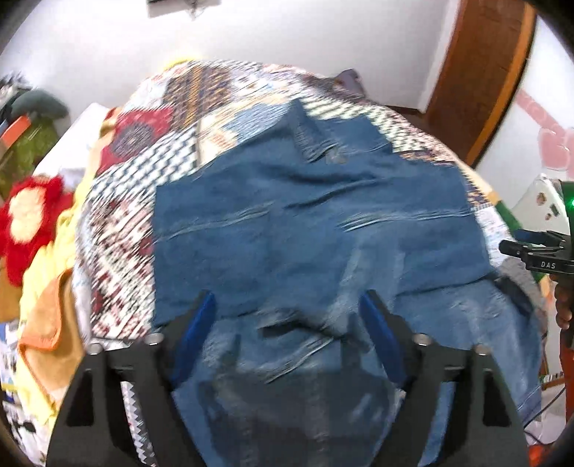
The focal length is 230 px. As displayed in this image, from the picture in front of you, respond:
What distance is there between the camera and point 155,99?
1.434ft

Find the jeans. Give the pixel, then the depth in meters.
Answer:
(306, 224), 0.243 meters

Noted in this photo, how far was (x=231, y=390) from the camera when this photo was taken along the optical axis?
141mm

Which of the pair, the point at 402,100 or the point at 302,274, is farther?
the point at 402,100

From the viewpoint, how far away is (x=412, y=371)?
0.057 metres

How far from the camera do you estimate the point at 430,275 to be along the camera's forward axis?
0.210m

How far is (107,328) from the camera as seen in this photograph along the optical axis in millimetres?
202

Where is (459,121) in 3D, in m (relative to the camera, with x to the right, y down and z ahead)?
(1.476, -0.957, 1.342)

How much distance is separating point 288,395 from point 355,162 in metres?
0.306

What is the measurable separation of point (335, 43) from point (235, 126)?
1428 millimetres

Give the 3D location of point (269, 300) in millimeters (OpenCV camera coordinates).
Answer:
(-16, 61, 200)

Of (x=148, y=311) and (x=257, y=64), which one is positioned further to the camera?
(x=257, y=64)

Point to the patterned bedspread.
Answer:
[139,169]

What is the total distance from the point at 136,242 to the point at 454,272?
0.421m

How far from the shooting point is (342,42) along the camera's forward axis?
1.118 meters

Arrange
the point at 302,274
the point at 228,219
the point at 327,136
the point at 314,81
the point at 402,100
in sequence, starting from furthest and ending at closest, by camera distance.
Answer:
1. the point at 402,100
2. the point at 314,81
3. the point at 327,136
4. the point at 228,219
5. the point at 302,274

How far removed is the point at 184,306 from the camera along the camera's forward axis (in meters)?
0.192

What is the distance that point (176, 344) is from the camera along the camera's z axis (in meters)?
0.068

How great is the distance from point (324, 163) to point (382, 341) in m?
0.266
